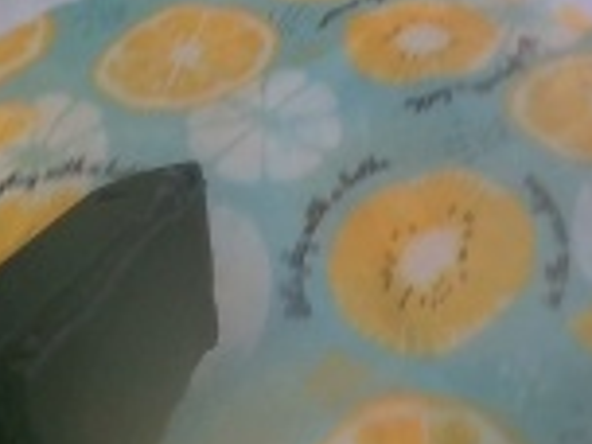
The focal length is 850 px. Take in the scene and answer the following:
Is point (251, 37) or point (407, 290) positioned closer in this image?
point (407, 290)

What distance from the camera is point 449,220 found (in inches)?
7.89

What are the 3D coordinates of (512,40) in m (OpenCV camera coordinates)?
(0.062, -0.052, 0.236)

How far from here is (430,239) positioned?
199 mm

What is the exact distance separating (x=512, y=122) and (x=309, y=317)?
0.073m

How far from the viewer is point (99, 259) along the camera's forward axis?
79 mm

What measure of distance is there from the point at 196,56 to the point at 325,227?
3.15 inches

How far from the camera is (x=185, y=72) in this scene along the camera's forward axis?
256mm

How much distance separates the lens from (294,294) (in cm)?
20.0

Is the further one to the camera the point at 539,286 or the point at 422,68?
the point at 422,68

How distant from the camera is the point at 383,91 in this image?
0.233 meters

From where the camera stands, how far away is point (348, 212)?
0.210 meters

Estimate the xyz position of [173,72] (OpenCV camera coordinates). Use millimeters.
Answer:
(-34, -44, 257)

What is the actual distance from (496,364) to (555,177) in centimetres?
5.1

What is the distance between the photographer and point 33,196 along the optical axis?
237 mm

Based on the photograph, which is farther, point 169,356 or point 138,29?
point 138,29

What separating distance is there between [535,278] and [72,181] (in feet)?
0.405

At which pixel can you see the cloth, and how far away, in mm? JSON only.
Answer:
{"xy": [414, 247], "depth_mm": 199}
